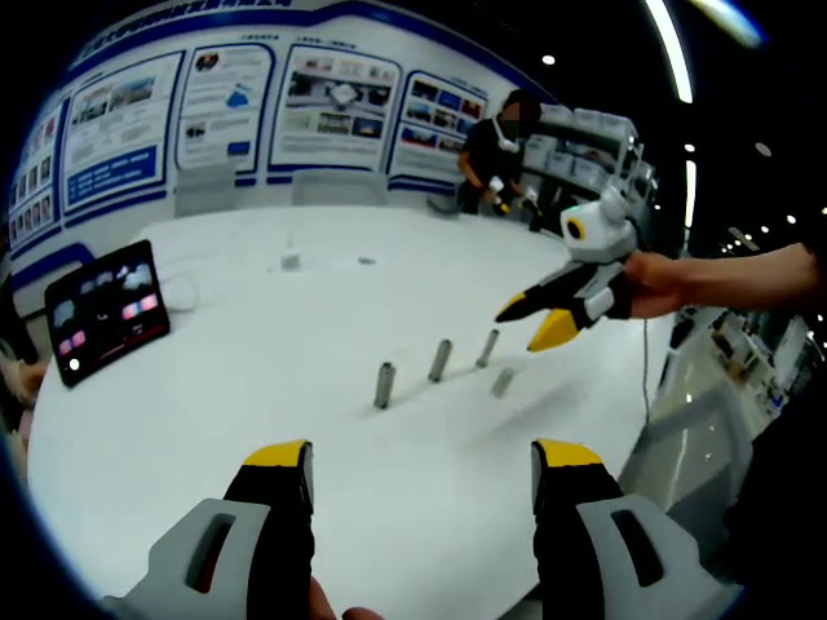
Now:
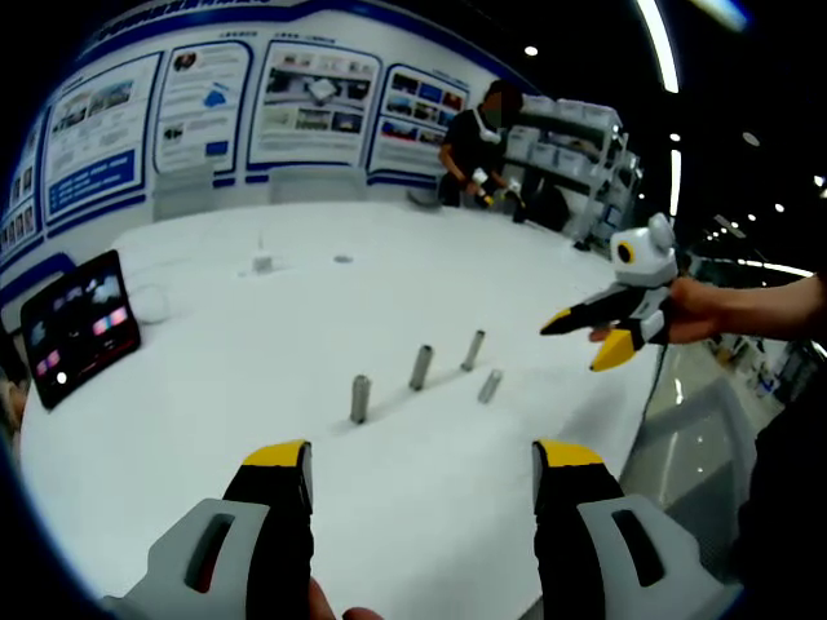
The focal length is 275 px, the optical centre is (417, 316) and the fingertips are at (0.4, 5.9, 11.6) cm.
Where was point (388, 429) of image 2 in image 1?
[406, 418]
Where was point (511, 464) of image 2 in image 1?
[522, 460]
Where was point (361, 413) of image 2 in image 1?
[384, 399]
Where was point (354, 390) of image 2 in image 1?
[380, 376]
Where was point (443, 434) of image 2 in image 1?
[459, 423]
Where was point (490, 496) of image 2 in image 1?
[499, 493]
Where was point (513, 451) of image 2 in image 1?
[524, 443]
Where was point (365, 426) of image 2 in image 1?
[387, 412]
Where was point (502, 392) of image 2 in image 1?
[514, 388]
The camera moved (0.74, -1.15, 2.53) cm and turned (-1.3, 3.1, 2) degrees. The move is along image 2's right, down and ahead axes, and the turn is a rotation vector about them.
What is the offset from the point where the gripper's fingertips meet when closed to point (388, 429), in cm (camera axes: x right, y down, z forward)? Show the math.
In image 1: (406, 418)
Lens distortion: too large to triangulate
Depth ≈ 24.6 cm
Right of the camera ≈ -2.8 cm
Down from the camera ≈ 10.8 cm
From the fingertips = (right, down, depth) - fingertips = (-2.8, 10.8, 24.6) - (0.4, 5.9, 11.6) = (-3.2, 4.9, 13.0) cm
Between the fingers? no
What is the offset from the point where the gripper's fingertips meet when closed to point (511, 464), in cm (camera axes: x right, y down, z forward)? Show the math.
In image 1: (522, 460)
Lens distortion: too large to triangulate
Depth ≈ 23.2 cm
Right of the camera ≈ 9.2 cm
Down from the camera ≈ 14.6 cm
From the fingertips = (right, down, depth) - fingertips = (9.2, 14.6, 23.2) - (0.4, 5.9, 11.6) = (8.8, 8.7, 11.6) cm
Between the fingers? no
